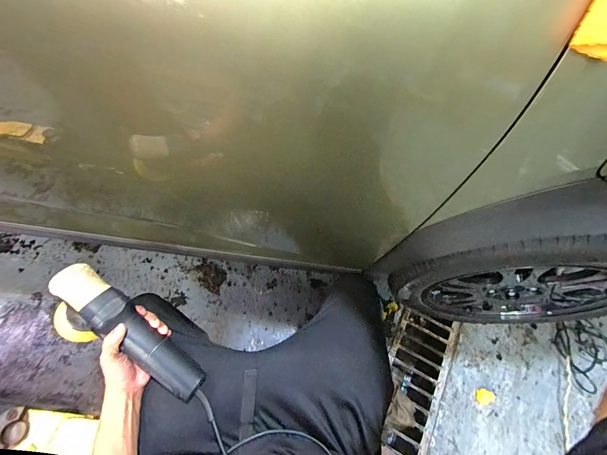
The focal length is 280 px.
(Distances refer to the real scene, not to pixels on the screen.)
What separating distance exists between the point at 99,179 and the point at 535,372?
69.24 inches

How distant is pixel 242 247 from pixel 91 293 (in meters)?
0.753

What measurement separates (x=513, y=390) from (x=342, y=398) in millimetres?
787

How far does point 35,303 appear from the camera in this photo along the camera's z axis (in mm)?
957

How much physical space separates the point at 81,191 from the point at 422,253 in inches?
48.76

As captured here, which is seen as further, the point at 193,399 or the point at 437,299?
the point at 437,299

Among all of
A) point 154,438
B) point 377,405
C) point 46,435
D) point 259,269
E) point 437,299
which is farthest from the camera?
point 259,269

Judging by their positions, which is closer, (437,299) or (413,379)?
(437,299)

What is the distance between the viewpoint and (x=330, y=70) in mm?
1090

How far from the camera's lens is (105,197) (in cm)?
111.5

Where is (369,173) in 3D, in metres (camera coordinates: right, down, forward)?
(0.266, -0.220, 1.149)

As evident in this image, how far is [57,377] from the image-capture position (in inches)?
33.81

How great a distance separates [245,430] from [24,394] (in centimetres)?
78.0

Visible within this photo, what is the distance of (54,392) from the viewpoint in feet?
2.744

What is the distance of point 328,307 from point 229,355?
0.768 feet

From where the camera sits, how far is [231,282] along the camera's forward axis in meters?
1.059

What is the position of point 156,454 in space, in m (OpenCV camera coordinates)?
(-0.236, 0.364, 0.454)

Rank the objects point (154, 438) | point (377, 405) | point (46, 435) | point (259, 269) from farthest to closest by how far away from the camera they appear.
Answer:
1. point (259, 269)
2. point (46, 435)
3. point (377, 405)
4. point (154, 438)

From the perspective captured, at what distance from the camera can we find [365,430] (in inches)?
20.09

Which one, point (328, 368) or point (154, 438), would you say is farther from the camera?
point (328, 368)

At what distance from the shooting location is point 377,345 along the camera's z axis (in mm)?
620

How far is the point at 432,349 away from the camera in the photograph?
103.8 cm

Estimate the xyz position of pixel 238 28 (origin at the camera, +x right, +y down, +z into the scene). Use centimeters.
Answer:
(-33.4, -101.1, 144.3)
